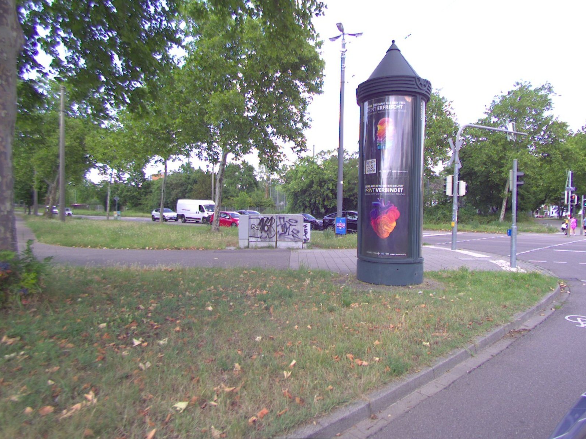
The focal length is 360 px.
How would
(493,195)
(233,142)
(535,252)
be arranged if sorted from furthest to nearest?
(493,195), (233,142), (535,252)

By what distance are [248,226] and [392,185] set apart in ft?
28.2

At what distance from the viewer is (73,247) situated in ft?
48.9

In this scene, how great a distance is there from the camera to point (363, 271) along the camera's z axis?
8250 millimetres

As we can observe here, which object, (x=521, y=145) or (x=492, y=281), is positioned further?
(x=521, y=145)

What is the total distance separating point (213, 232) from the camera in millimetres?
20939

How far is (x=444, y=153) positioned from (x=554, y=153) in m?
10.8

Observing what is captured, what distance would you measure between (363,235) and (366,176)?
131 centimetres

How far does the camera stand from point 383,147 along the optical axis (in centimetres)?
787

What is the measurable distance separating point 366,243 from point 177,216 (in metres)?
36.5

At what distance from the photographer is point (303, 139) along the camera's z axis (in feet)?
63.5

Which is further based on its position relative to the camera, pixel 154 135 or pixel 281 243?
pixel 154 135

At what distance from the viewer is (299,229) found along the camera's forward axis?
616 inches

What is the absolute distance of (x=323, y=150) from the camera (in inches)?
1967

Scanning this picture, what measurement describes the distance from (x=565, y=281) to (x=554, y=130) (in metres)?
33.7

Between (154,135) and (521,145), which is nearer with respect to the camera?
(154,135)

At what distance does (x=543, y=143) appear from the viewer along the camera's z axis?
116ft

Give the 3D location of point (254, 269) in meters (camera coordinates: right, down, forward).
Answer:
(-1.03, 1.28, 9.71)

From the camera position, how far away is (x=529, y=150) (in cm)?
3618

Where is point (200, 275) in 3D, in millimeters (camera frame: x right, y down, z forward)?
(-2096, 1223, 8341)

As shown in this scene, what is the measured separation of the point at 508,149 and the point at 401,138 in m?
34.6

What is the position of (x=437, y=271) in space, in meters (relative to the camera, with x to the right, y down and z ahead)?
(3.83, 1.32, 9.55)

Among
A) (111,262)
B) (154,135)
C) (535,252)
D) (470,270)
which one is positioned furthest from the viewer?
(154,135)
